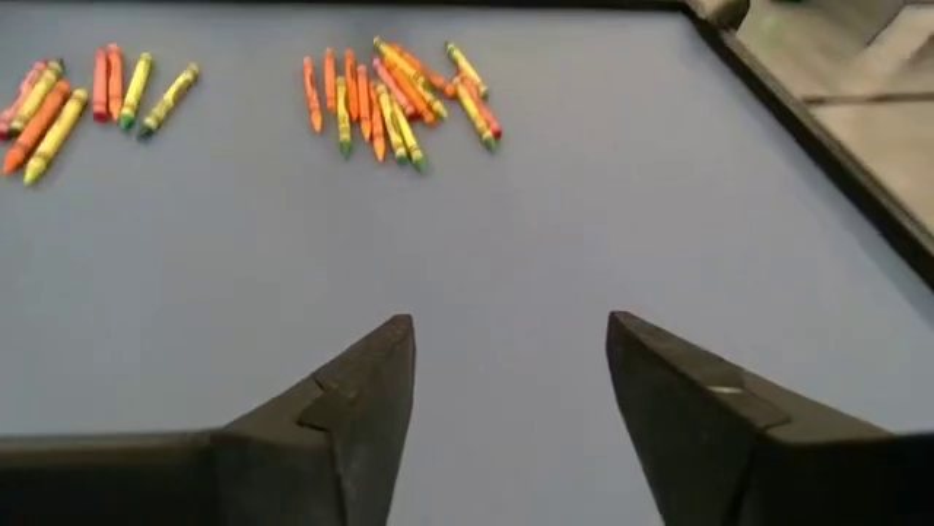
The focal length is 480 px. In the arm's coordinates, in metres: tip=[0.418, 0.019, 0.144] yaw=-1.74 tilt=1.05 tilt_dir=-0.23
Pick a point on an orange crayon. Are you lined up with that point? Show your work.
Orange crayon: pixel (44, 117)
Going straight down, the gripper lands at: (456, 496)
Gap right in the image ≈ -0.291 m
Gap up in the image ≈ 0.227 m
Image right, in the arm's axes = (cos(yaw), sin(yaw)) = (cos(-1.74), sin(-1.74)) = (-0.168, -0.986)
Image up, in the arm's axes = (-sin(yaw), cos(yaw)) = (0.986, -0.168)
Move = gap right × image right + gap up × image up = -0.291 × (-0.168, -0.986) + 0.227 × (0.986, -0.168) = (0.273, 0.249) m
Target = tip + move = (0.418, 0.019) + (0.273, 0.249) = (0.691, 0.268) m
Length of the move = √(0.273² + 0.249²) = 0.369 m
Lined up (within 0.02 m)? 0.369 ≥ 0.02, so no
